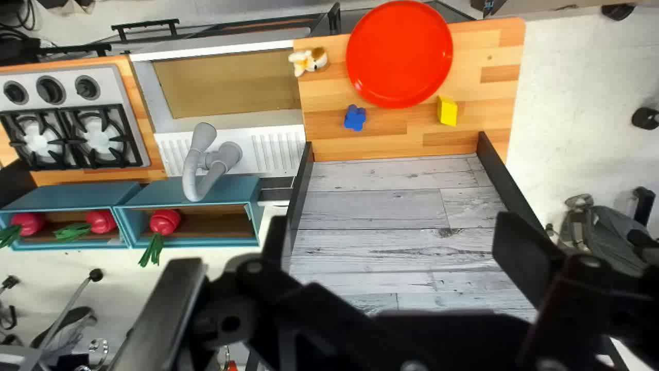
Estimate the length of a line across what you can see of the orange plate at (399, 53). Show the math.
Real span ≈ 17.8 cm
Edge pixels: (346, 54), (452, 54)
Span in pixels = 452 - 346 = 106 px
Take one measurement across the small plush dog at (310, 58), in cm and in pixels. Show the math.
Real span ≈ 6.3 cm
Edge pixels: (293, 65), (326, 53)
Span in pixels = √((326 - 293)² + (65 - 53)²) = 35 px
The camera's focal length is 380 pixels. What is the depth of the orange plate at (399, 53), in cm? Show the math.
Distance = focal length × real span / span in pixels = 380 × 17.8 / 106 = 63.8 cm
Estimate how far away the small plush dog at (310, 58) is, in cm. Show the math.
Distance = focal length × real span / span in pixels = 380 × 6.3 / 35 = 68.4 cm
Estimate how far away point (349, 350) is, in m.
0.075
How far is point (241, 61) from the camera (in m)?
0.781
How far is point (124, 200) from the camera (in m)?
0.775
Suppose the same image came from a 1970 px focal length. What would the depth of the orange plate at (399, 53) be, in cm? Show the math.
Distance = focal length × real span / span in pixels = 1970 × 17.8 / 106 = 330.8 cm
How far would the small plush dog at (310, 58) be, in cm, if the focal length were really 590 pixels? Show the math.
Distance = focal length × real span / span in pixels = 590 × 6.3 / 35 = 106.2 cm
